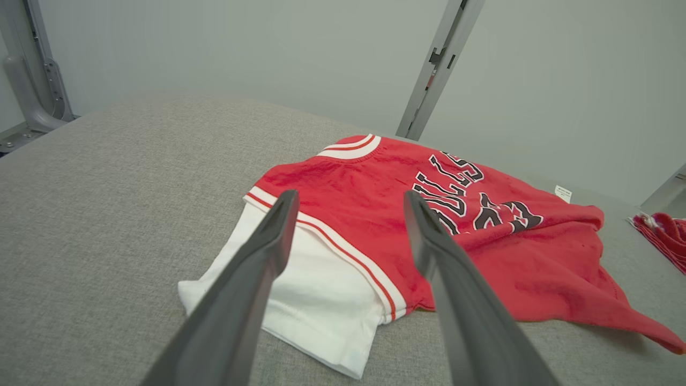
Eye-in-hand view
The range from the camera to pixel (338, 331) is 17.2 centimeters.
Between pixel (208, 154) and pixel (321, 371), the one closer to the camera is pixel (321, 371).
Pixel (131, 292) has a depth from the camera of 16.0 centimeters.
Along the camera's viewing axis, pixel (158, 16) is 60.6 centimeters out.
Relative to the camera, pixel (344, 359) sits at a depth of 16.0 centimeters.
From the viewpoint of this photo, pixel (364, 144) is 29.9 centimeters away.
